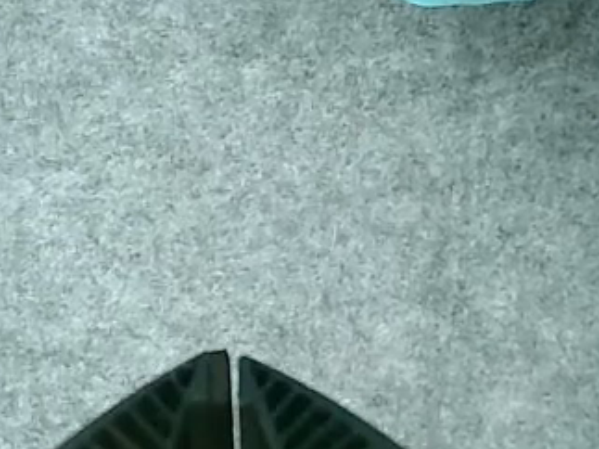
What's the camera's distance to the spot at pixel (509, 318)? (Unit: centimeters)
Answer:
23.4 cm
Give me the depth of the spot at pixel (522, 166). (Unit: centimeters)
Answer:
22.8 cm
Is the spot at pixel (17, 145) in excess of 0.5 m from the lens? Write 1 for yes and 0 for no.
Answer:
0
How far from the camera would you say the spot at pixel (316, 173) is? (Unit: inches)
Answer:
9.4 in
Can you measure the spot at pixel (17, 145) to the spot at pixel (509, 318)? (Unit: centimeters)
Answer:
15.6 cm
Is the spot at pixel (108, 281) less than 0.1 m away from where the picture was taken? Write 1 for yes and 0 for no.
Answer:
0
